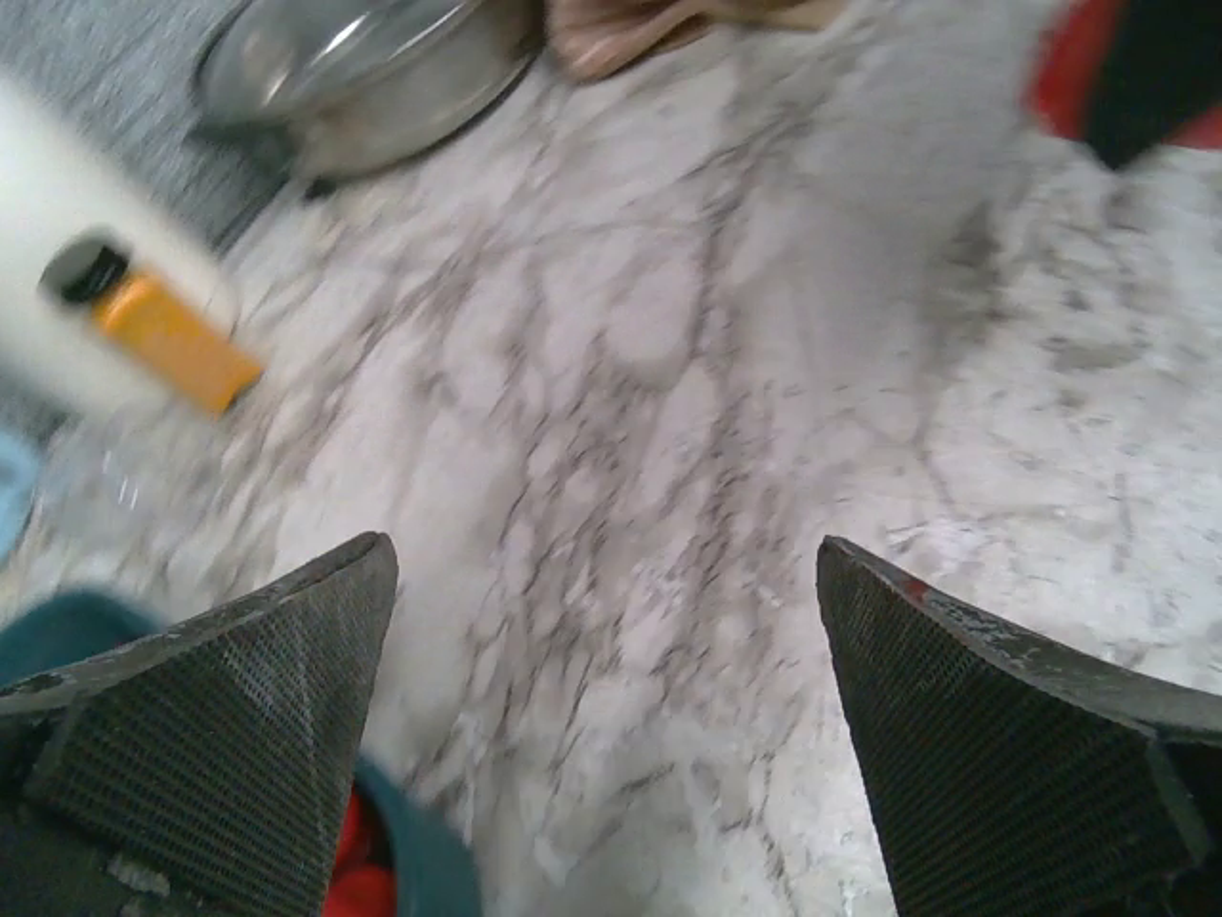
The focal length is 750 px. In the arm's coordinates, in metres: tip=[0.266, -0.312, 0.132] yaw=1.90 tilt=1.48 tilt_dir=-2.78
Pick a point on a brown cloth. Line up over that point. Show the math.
Brown cloth: at (596, 37)
Spot straight below the gripper: (713, 714)
Offset right in the image ≈ -0.037 m
Offset up in the image ≈ 0.416 m
Image right, in the arm's axes = (cos(yaw), sin(yaw)) = (cos(1.90), sin(1.90)) = (-0.323, 0.946)
Image up, in the arm's axes = (-sin(yaw), cos(yaw)) = (-0.946, -0.323)
Move = offset right × image right + offset up × image up = -0.037 × (-0.323, 0.946) + 0.416 × (-0.946, -0.323) = (-0.382, -0.169) m
Target = tip + move = (0.266, -0.312) + (-0.382, -0.169) = (-0.116, -0.481) m
Distance to move = √((-0.382)² + (-0.169)²) = 0.418 m
Already lined up (within 0.02 m)? 0.418 ≥ 0.02, so no
